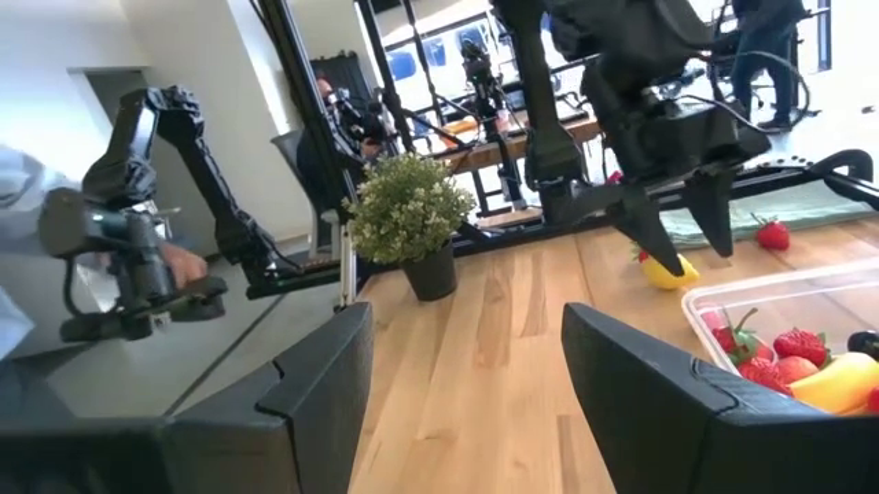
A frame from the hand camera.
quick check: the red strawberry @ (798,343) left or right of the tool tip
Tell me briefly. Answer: The red strawberry @ (798,343) is positioned to the gripper's right.
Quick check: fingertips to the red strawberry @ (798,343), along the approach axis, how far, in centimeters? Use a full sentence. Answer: The remaining forward travel before the fingers are even with the red strawberry @ (798,343) is 19.8 centimeters.
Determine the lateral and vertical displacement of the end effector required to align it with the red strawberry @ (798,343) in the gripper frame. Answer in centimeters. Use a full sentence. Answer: It's 26.9 centimeters right and 13.6 centimeters down in the gripper's frame.
